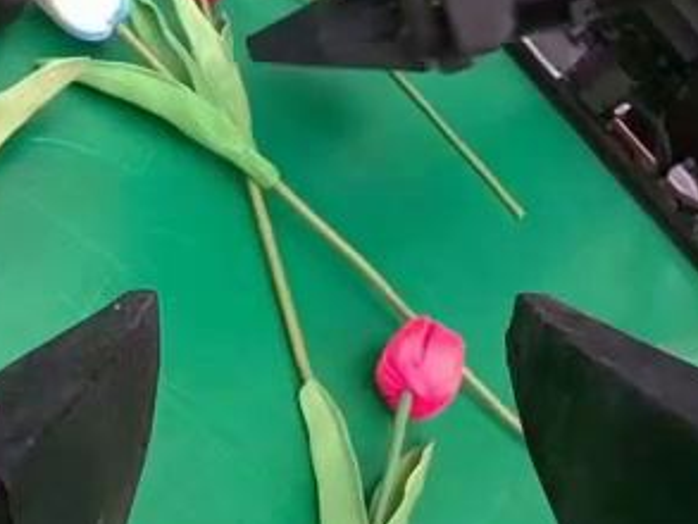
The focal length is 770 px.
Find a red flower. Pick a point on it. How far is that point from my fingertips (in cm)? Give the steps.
Where the fingertips would meet: pixel (312, 328), depth ~ 11.0 cm
Red flower: pixel (420, 367), depth ~ 29.7 cm
Forward = object depth - fingertip depth = 29.7 - 11.0 = 18.7 cm
Right of the fingertips ~ 5.9 cm
Down from the fingertips ~ 4.8 cm
Straight-line distance = sqrt(forward**2 + right**2 + down**2) = sqrt(18.7**2 + 5.9**2 + 4.8**2) = 20.2 cm
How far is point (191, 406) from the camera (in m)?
0.25
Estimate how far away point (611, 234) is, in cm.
60.1
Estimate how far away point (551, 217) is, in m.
0.54
